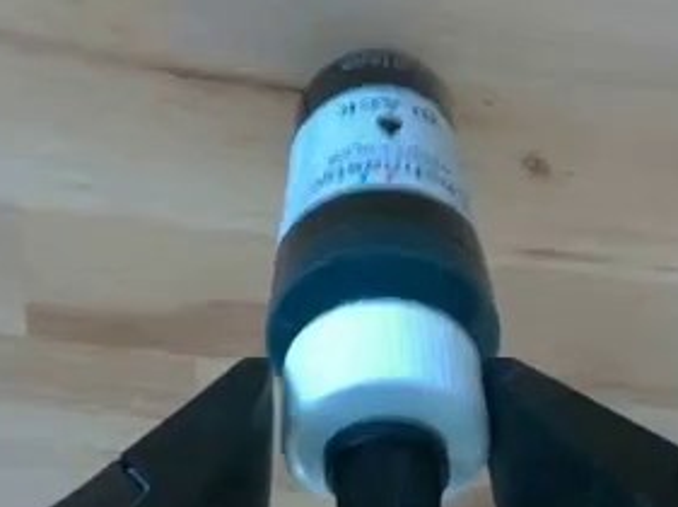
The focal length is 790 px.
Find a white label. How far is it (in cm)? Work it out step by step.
Location: (375, 141)
Edges: (289, 165), (455, 145)
Size in pixels = √((455 - 289)² + (165 - 145)²) = 167 px
Actual size ≈ 2.9 cm
Distance from the camera = focal length · actual size / size in pixels = 790 · 2.9 / 167 = 13.7 cm
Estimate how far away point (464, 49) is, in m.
0.164
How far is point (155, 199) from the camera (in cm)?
19.0
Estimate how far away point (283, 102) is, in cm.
17.2
